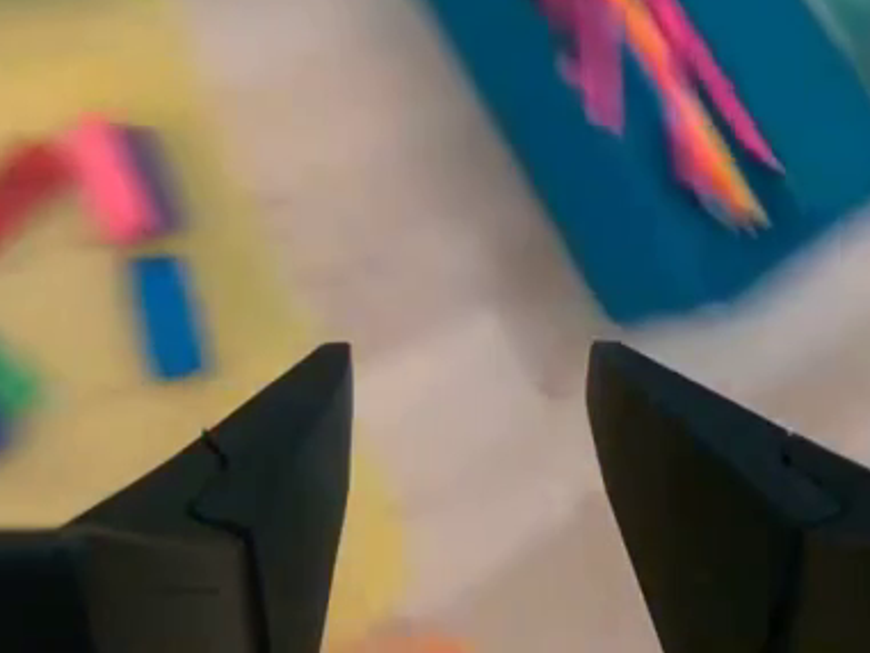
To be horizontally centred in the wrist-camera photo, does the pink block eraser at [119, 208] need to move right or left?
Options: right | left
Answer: right
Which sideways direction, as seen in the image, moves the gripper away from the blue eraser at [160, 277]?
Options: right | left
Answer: right
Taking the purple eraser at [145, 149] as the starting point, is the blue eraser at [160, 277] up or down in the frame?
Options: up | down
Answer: down
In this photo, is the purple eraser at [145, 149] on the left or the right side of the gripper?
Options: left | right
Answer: left
